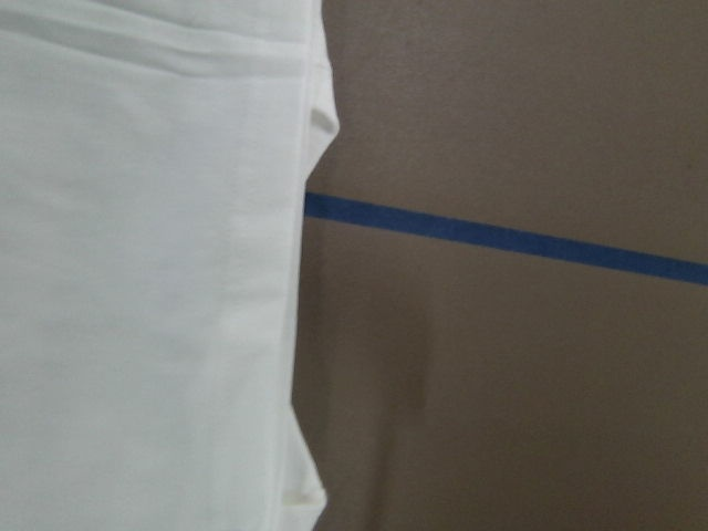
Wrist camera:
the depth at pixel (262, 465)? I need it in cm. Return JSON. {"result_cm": 19}
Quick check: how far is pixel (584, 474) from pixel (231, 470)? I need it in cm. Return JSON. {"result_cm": 15}
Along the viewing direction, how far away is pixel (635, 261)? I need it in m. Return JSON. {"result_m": 0.24}
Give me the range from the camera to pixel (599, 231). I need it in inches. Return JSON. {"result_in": 9}
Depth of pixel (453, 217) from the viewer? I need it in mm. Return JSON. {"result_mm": 217}
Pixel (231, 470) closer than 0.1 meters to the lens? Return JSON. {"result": false}
